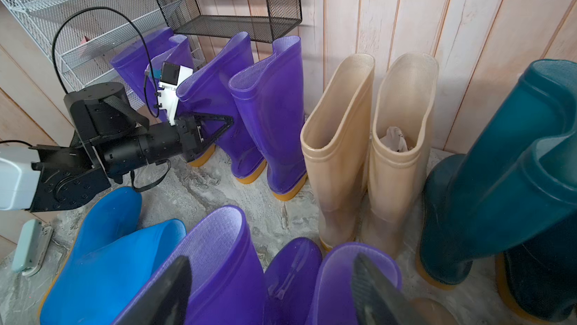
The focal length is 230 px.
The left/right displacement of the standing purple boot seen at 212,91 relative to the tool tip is 4 in to the left.
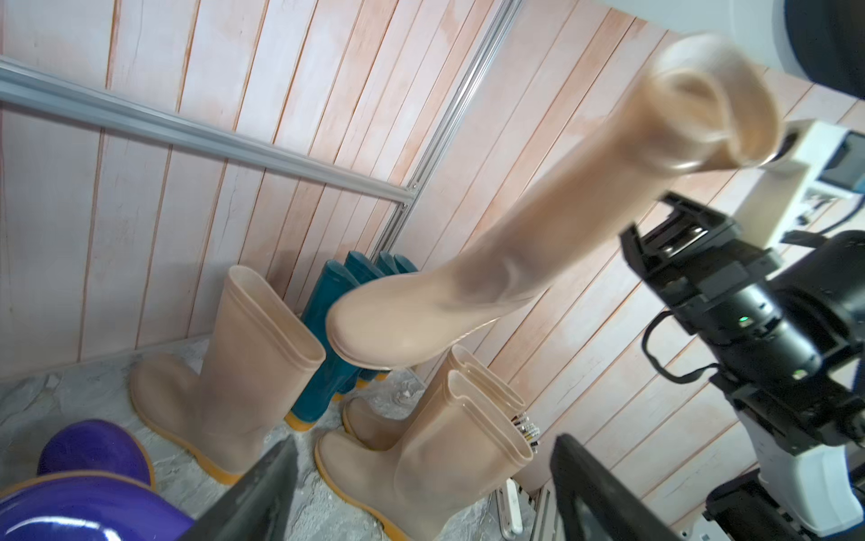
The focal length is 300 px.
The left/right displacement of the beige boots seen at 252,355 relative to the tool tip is 8 in to the left.
